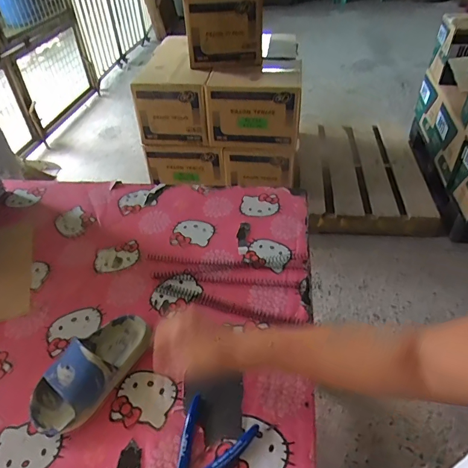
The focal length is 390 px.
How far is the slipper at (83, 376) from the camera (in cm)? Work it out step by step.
Opposite edges: (135, 315), (39, 432)
True size parallel to the image plane ~ 19.7 cm
Size in pixels = sqrt((135 - 39)**2 + (432 - 315)**2) = 151 px
Distance = focal length * true size / size in pixels = 390 * 19.7 / 151 = 50.9 cm
